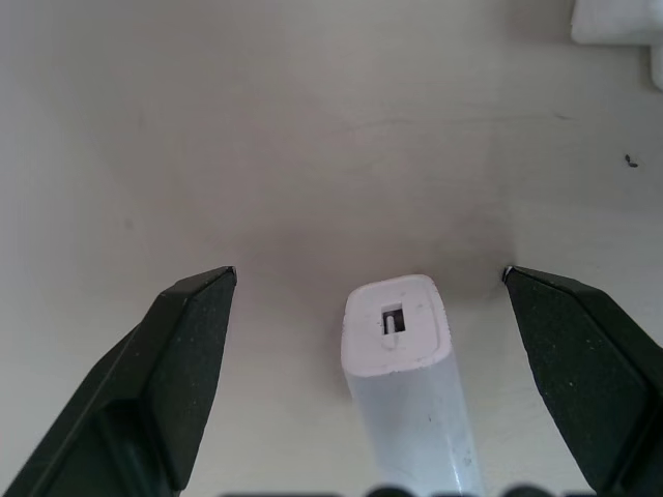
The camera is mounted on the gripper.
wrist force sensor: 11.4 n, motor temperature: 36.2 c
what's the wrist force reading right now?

the wrist force sensor reads 11.4 n.

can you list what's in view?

two dark gripper fingers, a white block-like object, part of another white object, a pale surface

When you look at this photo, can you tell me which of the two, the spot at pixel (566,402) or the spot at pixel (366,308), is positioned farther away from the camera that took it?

the spot at pixel (366,308)

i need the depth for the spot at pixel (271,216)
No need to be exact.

108 millimeters

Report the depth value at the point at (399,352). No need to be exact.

87 millimeters

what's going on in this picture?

a gripper's two dark fingers are open on either side of a white object with rounded corners, above a plain pale surface.

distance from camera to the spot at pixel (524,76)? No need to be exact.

89 millimeters

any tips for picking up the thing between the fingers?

grip it gently by its sides

